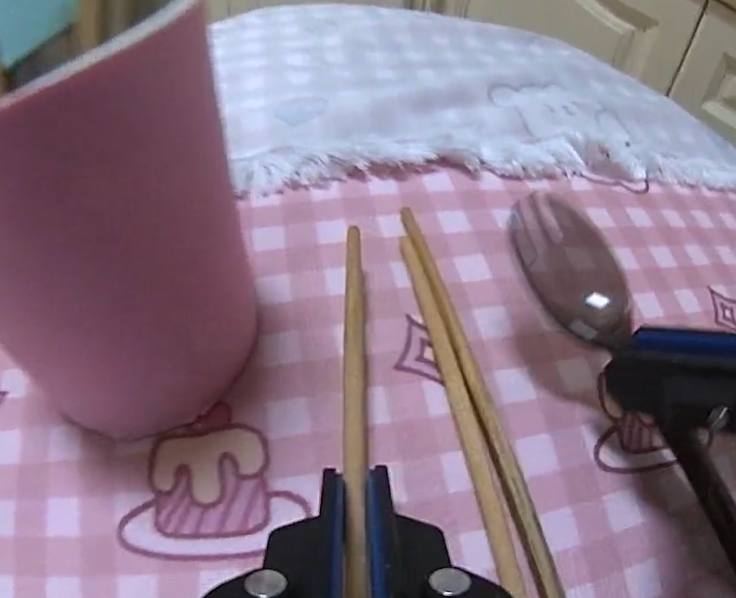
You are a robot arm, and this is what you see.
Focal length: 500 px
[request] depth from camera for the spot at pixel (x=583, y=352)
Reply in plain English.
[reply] It's about 0.167 metres away.
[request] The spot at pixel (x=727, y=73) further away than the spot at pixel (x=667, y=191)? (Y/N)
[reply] Y
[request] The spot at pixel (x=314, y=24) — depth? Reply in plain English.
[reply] Approximately 0.310 metres.
